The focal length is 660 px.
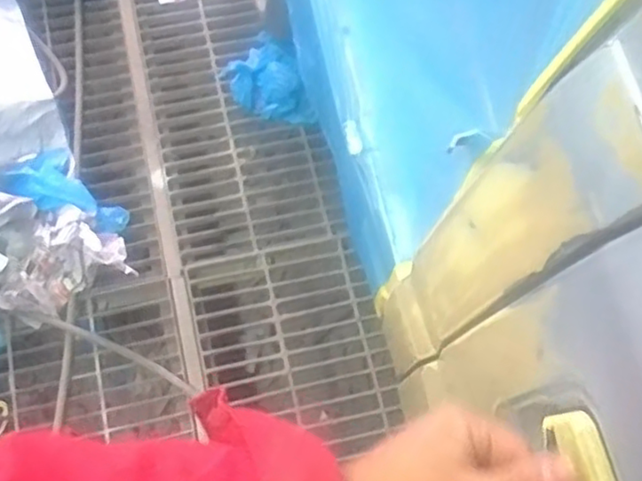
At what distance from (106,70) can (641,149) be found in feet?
5.06

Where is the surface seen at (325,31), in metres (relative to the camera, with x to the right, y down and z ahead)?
(0.006, -0.284, 0.902)

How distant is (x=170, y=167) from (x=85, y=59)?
36.3 centimetres

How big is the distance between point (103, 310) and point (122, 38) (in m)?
0.72

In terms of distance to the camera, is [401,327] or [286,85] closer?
[401,327]

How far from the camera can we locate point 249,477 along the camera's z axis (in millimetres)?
370

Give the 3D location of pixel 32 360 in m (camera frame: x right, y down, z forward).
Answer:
(-0.611, 0.254, 1.398)

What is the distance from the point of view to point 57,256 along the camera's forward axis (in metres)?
1.36

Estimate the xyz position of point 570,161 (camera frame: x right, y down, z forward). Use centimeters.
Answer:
(13.6, -4.3, 36.4)

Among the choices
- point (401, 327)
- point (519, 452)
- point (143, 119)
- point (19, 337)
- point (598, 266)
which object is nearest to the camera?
point (598, 266)

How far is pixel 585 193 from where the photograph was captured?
35.7 cm

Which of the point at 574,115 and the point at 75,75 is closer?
the point at 574,115

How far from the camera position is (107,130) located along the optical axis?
1.64 meters

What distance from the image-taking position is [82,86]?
1.58 metres

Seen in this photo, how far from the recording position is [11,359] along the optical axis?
1.37 m

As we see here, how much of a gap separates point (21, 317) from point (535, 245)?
120.3cm

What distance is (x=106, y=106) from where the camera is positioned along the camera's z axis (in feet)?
5.35

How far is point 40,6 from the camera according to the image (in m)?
1.61

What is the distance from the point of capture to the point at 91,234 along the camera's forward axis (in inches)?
53.46

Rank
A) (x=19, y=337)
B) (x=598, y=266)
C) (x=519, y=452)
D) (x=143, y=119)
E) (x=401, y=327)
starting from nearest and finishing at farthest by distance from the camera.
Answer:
(x=598, y=266) → (x=519, y=452) → (x=401, y=327) → (x=19, y=337) → (x=143, y=119)

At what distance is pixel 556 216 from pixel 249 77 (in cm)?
129.3

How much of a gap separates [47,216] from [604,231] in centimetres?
128.1

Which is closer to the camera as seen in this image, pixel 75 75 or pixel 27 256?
pixel 27 256
